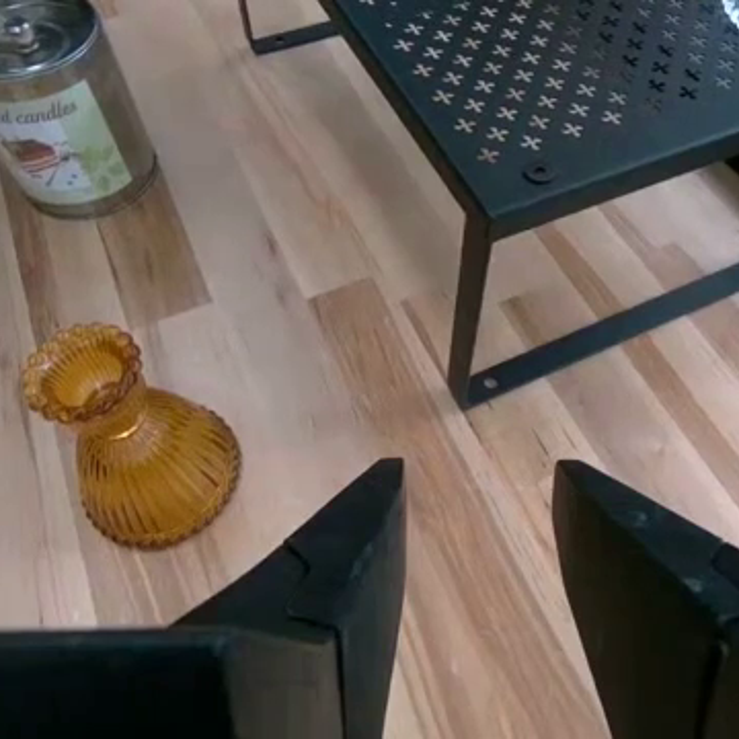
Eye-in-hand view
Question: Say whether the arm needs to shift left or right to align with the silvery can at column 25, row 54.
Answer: Left.

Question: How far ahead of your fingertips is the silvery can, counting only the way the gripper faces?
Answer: 24.3 centimeters.

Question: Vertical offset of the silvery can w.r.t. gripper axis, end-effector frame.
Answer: Up by 8.6 centimeters.

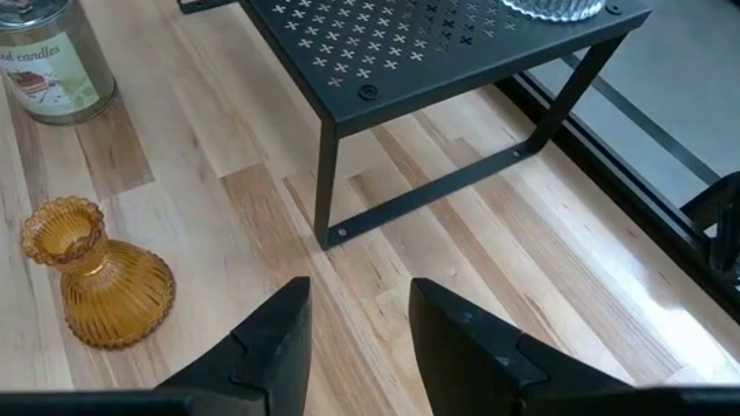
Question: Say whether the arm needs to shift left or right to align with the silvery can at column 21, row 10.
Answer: Left.

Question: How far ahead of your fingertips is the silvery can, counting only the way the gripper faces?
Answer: 23.8 centimeters.

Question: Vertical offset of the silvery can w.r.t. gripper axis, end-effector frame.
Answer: Up by 8.4 centimeters.

